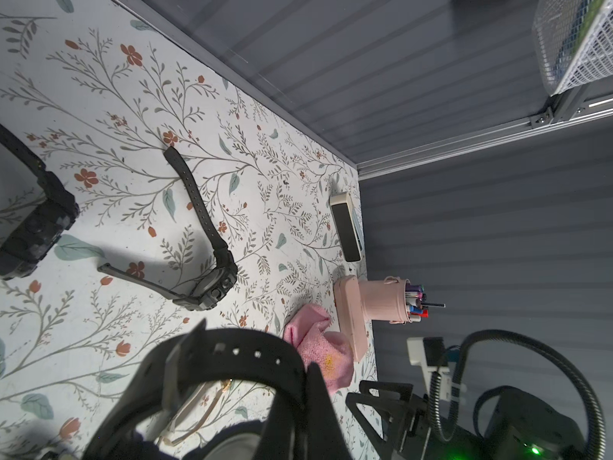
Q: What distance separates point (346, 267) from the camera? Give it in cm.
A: About 61.1 cm
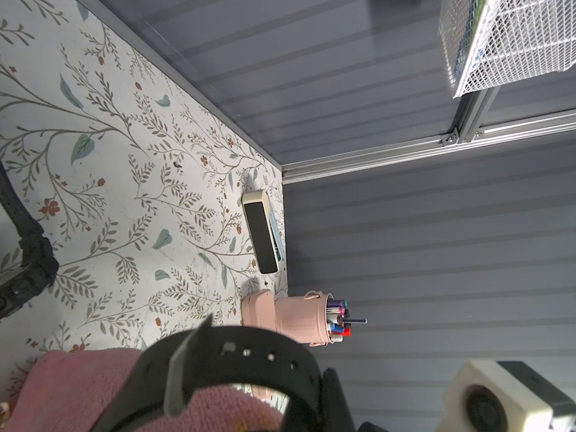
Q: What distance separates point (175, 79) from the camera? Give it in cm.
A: About 42.9 cm
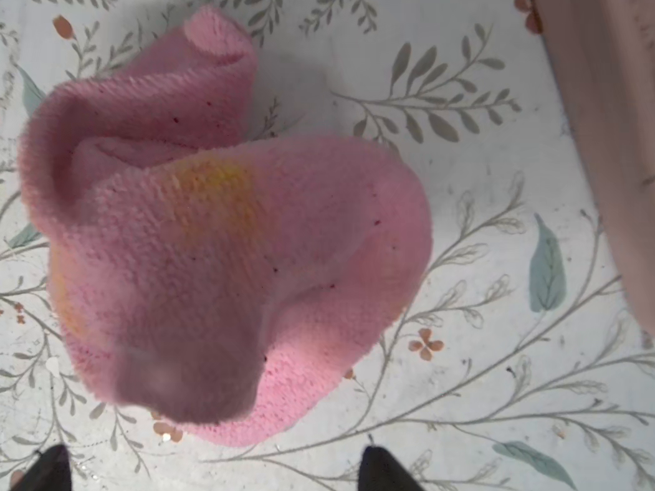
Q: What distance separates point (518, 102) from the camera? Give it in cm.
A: About 17.9 cm
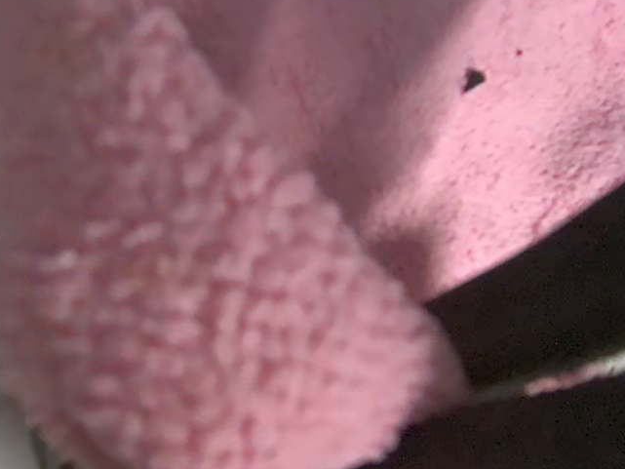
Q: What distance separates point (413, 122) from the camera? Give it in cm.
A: About 11.7 cm
